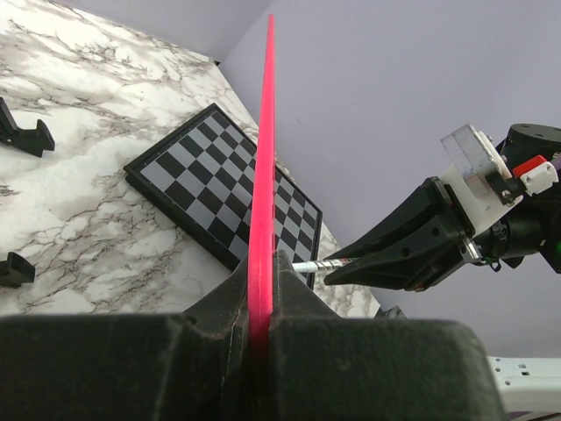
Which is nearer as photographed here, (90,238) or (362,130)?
(90,238)

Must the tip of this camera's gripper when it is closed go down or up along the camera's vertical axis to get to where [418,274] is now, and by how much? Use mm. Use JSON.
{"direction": "down", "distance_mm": 35}

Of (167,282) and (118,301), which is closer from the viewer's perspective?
(118,301)

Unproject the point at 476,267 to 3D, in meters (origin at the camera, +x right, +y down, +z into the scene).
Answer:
(0.396, 0.109, 0.697)

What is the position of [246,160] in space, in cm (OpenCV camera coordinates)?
(-6.5, -9.7, 62.2)

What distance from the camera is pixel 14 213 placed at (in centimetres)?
29.5

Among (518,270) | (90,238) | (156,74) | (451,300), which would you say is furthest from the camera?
(451,300)

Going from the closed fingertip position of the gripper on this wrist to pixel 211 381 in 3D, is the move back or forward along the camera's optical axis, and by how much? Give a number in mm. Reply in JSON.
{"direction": "back", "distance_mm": 101}

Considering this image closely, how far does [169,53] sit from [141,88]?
18.6 cm

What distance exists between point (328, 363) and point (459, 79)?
0.757m

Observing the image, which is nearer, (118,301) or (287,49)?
(118,301)

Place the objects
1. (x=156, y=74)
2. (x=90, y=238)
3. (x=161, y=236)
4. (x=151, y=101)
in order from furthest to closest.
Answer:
(x=156, y=74)
(x=151, y=101)
(x=161, y=236)
(x=90, y=238)

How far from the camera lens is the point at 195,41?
0.766 metres

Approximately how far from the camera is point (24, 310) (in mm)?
261

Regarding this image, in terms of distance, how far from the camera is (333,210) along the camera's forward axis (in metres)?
0.810

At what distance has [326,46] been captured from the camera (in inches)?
29.76

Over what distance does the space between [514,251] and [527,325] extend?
49.1 centimetres

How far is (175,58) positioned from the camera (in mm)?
695

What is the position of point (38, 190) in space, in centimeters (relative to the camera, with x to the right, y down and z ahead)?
(-23.3, -2.3, 32.3)

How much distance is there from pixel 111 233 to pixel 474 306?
0.701 metres

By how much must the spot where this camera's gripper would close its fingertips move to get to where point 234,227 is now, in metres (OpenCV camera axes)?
(-0.062, -0.001, 0.334)

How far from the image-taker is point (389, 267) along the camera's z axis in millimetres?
307

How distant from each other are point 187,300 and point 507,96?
0.653 metres

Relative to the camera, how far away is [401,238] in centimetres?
30.7

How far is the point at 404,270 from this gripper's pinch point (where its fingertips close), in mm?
199

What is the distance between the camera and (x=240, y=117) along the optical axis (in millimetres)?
762

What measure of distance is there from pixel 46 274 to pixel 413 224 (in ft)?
1.034
